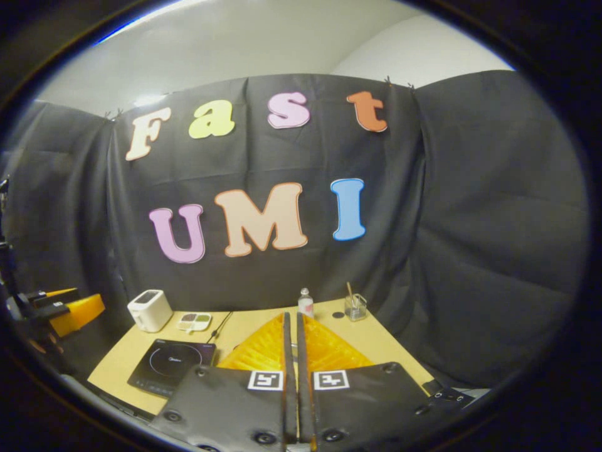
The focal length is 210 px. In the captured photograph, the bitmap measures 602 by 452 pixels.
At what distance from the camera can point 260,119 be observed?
84.1 centimetres

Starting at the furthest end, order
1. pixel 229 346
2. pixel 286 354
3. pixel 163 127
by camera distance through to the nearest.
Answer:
pixel 163 127, pixel 229 346, pixel 286 354

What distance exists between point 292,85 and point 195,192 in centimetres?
83.0

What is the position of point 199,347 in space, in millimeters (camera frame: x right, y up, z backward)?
(-356, -491, -528)

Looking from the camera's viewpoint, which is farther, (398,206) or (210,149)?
(398,206)

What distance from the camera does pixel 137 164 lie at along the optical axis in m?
0.748

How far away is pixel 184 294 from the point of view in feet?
2.744

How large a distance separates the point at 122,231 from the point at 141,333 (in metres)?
0.604

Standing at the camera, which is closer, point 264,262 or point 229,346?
point 229,346

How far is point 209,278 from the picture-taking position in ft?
2.790

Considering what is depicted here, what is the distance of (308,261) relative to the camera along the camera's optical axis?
3.033 ft

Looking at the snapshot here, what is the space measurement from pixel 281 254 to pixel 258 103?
0.867 meters

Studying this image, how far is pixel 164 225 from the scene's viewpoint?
0.799m

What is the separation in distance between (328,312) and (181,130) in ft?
4.103

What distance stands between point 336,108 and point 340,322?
1174 millimetres

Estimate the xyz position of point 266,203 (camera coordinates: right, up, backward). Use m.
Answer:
(-0.152, 0.114, -0.869)

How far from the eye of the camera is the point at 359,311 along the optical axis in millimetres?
794

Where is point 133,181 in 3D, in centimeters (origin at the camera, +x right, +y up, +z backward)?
(-86.2, 27.0, -75.2)

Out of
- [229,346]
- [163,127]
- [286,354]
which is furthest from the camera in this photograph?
[163,127]

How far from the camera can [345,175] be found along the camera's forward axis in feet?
3.036

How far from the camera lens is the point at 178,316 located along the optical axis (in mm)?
803

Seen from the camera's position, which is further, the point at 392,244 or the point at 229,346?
the point at 392,244

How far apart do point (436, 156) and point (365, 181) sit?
1.513 feet
